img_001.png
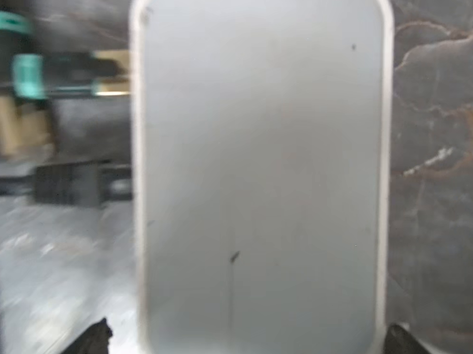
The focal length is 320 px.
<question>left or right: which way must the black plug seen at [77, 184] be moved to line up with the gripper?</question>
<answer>right</answer>
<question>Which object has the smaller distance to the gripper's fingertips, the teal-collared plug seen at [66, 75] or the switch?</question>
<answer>the switch</answer>
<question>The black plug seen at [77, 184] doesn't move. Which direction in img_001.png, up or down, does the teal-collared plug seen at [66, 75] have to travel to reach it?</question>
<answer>down</answer>
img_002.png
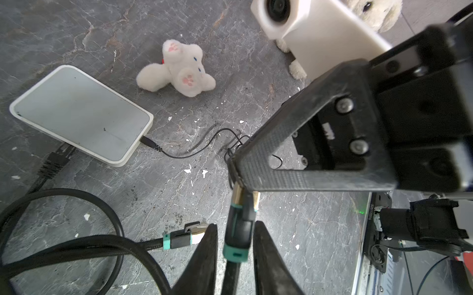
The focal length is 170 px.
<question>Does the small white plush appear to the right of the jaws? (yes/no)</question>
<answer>no</answer>
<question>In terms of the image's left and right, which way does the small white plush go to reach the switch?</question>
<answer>left</answer>
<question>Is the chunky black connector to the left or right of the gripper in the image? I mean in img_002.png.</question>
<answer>left</answer>
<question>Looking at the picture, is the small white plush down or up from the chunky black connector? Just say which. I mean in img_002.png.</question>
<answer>up</answer>
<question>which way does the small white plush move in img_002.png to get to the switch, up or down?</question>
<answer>down</answer>
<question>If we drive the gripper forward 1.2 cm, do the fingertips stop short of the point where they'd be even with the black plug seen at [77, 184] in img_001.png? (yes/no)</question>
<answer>yes</answer>
